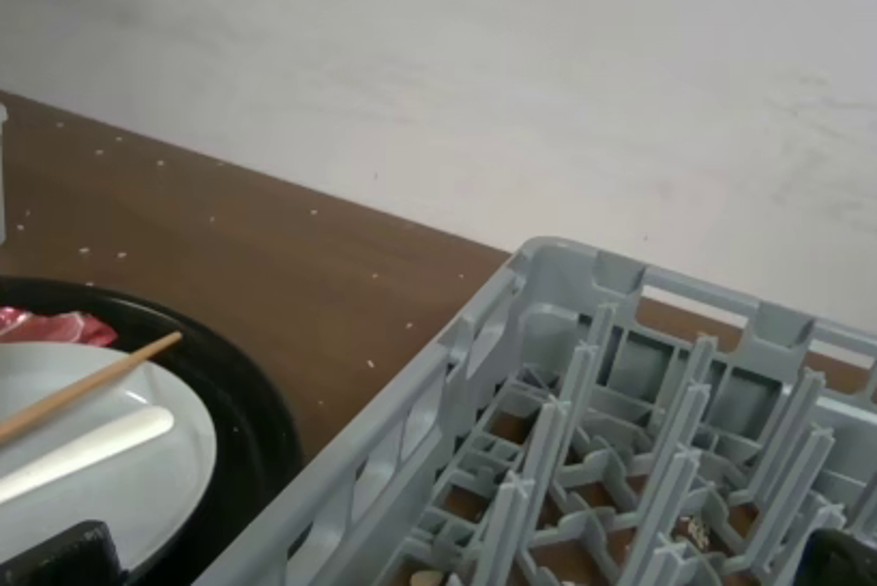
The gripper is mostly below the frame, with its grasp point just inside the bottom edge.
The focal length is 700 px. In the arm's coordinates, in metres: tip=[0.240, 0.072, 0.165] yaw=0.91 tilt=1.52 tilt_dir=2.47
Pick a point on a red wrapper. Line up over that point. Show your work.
Red wrapper: at (9, 327)
Going straight down, the gripper lands: below the picture
Gap right in the picture ≈ -0.230 m
Gap up in the picture ≈ 0.277 m
Picture right, in the arm's axes = (cos(yaw), sin(yaw)) = (cos(0.91), sin(0.91)) = (0.614, 0.790)
Picture up, in the arm's axes = (-sin(yaw), cos(yaw)) = (-0.790, 0.614)
Move = gap right × picture right + gap up × picture up = -0.230 × (0.614, 0.790) + 0.277 × (-0.790, 0.614) = (-0.360, -0.012) m
Goal = tip + move = (0.240, 0.072) + (-0.360, -0.012) = (-0.120, 0.060) m
Length of the move = √((-0.360)² + (-0.012)²) = 0.360 m
Lined up already (within 0.02 m)? 0.360 ≥ 0.02, so no
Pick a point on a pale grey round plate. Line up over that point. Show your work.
Pale grey round plate: at (138, 492)
Going straight down, the gripper lands: below the picture
Gap right in the picture ≈ -0.116 m
Gap up in the picture ≈ 0.174 m
Picture right, in the arm's axes = (cos(yaw), sin(yaw)) = (cos(0.91), sin(0.91)) = (0.614, 0.790)
Picture up, in the arm's axes = (-sin(yaw), cos(yaw)) = (-0.790, 0.614)
Move = gap right × picture right + gap up × picture up = -0.116 × (0.614, 0.790) + 0.174 × (-0.790, 0.614) = (-0.209, 0.015) m
Goal = tip + move = (0.240, 0.072) + (-0.209, 0.015) = (0.031, 0.087) m
Length of the move = √((-0.209)² + 0.015²) = 0.210 m
Lined up already (within 0.02 m)? 0.210 ≥ 0.02, so no
